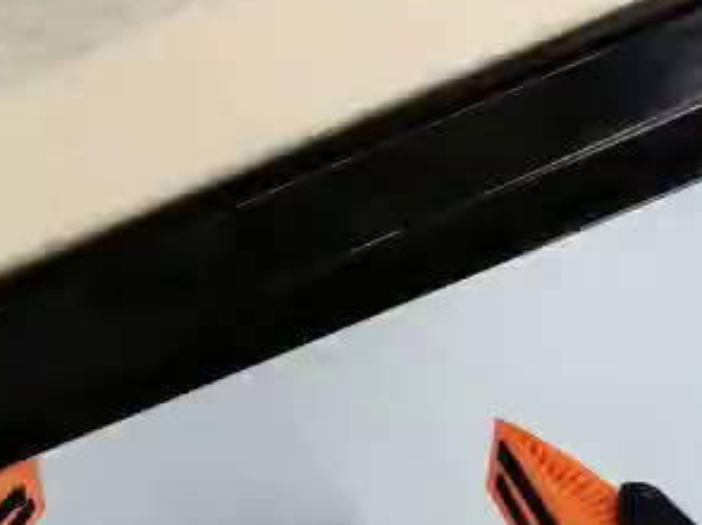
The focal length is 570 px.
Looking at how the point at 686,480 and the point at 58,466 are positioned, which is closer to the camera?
the point at 58,466

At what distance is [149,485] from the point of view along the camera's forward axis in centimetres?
89.2

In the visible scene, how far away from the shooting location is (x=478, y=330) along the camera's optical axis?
96.8cm

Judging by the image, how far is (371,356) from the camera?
0.940 m

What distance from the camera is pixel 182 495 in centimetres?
90.0

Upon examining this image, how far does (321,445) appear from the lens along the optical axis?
3.056 feet

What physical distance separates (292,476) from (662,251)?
2.313 ft

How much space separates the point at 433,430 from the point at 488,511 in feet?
0.562

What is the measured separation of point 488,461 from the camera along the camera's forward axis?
0.975 metres

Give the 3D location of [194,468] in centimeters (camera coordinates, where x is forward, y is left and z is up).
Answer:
(90.4, 26.0, -34.7)

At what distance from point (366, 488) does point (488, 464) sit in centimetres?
20.6

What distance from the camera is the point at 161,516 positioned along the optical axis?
894mm

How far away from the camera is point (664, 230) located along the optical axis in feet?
3.331

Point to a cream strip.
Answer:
[168, 110]

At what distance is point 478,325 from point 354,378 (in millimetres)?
219

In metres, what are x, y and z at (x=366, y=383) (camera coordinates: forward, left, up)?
(0.940, -0.024, -0.200)

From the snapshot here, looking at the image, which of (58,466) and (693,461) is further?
(693,461)
